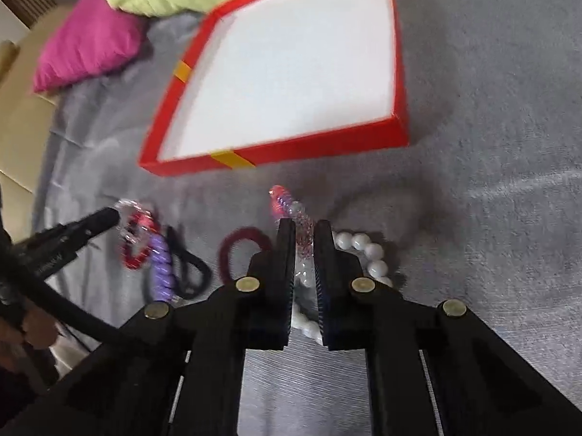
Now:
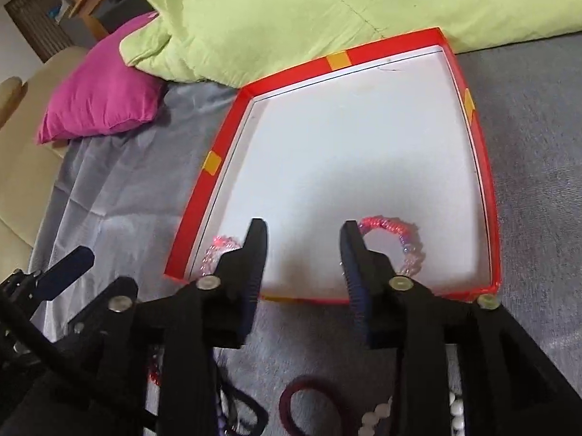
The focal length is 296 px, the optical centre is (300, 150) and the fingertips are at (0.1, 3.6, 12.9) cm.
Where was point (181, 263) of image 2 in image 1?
[154, 152]
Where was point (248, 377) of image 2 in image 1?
[199, 240]
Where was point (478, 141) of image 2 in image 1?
[395, 20]
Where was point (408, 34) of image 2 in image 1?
out of view
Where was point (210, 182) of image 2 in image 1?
[180, 87]
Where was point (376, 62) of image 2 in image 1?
out of view
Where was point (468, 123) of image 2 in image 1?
[392, 11]
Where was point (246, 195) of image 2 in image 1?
[210, 94]
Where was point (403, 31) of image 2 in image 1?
out of view
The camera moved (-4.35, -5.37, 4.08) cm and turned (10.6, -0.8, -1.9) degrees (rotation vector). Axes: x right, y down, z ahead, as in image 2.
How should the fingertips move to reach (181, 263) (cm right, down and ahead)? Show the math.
Same point in image 1: (154, 152)
Lens distortion: too large to triangulate
Estimated depth ~ 25.6 cm
Right of the camera ~ -11.6 cm
Down from the camera ~ 11.0 cm
From the fingertips = (right, down, depth) - fingertips = (-11.6, 11.0, 25.6) - (0.1, 3.6, 12.9) = (-11.7, 7.4, 12.7) cm
If I closed now, would that point be between the fingertips? no
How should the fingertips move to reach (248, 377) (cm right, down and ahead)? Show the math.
Same point in image 1: (199, 240)
Lens distortion: too large to triangulate
Estimated depth ~ 16.3 cm
Right of the camera ~ -3.8 cm
Down from the camera ~ 16.2 cm
From the fingertips = (right, down, depth) - fingertips = (-3.8, 16.2, 16.3) - (0.1, 3.6, 12.9) = (-3.9, 12.6, 3.4) cm
If I closed now, would that point be between the fingertips? no
